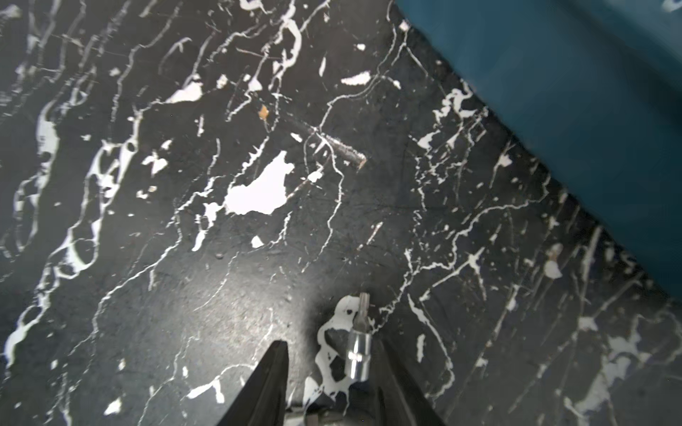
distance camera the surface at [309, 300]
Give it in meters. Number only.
0.117
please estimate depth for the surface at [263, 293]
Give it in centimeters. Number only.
12.1
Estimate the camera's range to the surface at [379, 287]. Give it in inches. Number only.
4.5
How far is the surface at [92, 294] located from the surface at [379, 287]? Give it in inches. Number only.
6.3
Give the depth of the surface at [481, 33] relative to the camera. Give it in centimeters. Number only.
8.6
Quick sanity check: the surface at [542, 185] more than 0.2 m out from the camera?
No
